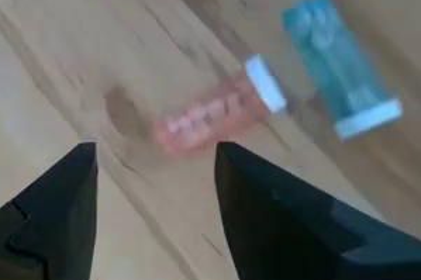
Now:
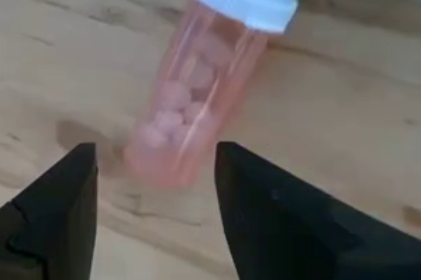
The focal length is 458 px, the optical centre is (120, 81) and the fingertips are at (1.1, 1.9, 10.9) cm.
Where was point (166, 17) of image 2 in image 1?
[216, 71]
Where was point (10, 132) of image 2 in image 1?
[79, 75]
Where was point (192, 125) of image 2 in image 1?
[194, 133]
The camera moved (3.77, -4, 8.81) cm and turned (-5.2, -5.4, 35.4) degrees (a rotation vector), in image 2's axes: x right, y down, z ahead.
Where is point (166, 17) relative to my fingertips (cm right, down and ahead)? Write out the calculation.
Same point in image 1: (216, 71)
Lens distortion: small
Corrected for the turn = (216, 71) rotated by (5.2, 5.4, -35.4) degrees = (223, -38)
Parallax in x = 223 - 166 = 57 px
Pixels from centre = 223 - 120 = 103 px
Depth = (focal length · move right - pixels from centre · move ahead) / parallax = (458 · 3.77 - 103 · 8.81) / 57 = (1726.66 - 907.43) / 57 = 819.23 / 57 = 14.4 cm
Right of the camera = (x - centre x) · depth / focal length = (166 - 120) · 14.4 / 458 = 1.4 cm
Down from the camera = (y - centre y) · depth / focal length = (17 - 81) · 14.4 / 458 = -2.0 cm
Offset = (right, down, depth) - fingertips = (1.4, -2.0, 14.4) - (1.1, 1.9, 10.9) = (0.3, -3.9, 3.5) cm
Is that point where the fingertips would close? no
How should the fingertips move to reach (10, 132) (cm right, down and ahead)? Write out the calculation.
Same point in image 1: (79, 75)
Lens distortion: small
Corrected for the turn = (79, 75) rotated by (5.2, 5.4, -35.4) degrees = (111, 48)
Parallax in x = 111 - 10 = 101 px
Pixels from centre = 111 - 120 = -9 px
Depth = (focal length · move right - pixels from centre · move ahead) / parallax = (458 · 3.77 - (-9) · 8.81) / 101 = (1726.66 - (-79.29)) / 101 = 1805.95 / 101 = 17.9 cm
Right of the camera = (x - centre x) · depth / focal length = (10 - 120) · 17.9 / 458 = -4.3 cm
Down from the camera = (y - centre y) · depth / focal length = (132 - 81) · 17.9 / 458 = 2.0 cm
Offset = (right, down, depth) - fingertips = (-4.3, 2.0, 17.9) - (1.1, 1.9, 10.9) = (-5.4, 0.1, 7.0) cm
Is that point where the fingertips would close? no
